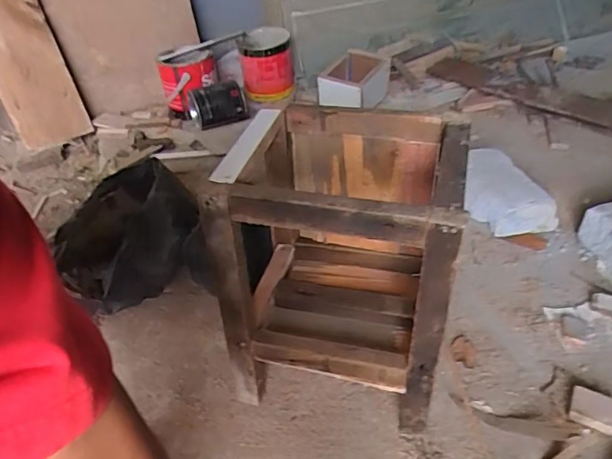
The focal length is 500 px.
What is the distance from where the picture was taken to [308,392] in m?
0.69

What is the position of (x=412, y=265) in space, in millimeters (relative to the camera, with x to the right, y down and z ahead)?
(153, 52, 712)

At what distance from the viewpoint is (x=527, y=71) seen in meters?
1.57

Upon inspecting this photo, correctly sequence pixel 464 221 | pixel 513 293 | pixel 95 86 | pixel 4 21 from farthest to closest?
pixel 95 86
pixel 4 21
pixel 513 293
pixel 464 221

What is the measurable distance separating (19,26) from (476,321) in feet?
4.07

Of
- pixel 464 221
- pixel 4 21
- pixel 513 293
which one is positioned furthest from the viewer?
pixel 4 21

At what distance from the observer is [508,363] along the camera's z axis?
2.290 feet

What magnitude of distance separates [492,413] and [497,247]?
337mm

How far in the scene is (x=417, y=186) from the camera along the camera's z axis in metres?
0.62

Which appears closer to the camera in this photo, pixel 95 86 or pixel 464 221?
pixel 464 221

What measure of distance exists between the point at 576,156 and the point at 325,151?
2.443ft

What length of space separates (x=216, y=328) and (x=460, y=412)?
1.243ft

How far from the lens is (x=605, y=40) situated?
5.729 ft

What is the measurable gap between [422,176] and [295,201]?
221 millimetres

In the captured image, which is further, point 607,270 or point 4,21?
point 4,21

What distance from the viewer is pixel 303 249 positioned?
0.76 m

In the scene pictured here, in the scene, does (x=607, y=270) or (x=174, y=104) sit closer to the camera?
(x=607, y=270)

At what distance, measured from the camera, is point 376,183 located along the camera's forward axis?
64.0 centimetres

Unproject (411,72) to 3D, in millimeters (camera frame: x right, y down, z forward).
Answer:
(325, -482, 1526)

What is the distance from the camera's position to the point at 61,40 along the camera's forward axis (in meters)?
1.32

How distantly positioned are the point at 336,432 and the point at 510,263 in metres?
0.43

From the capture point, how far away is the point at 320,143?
634 mm

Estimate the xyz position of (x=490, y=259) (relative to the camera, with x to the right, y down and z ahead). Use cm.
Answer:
(32.2, 5.2, 86.8)
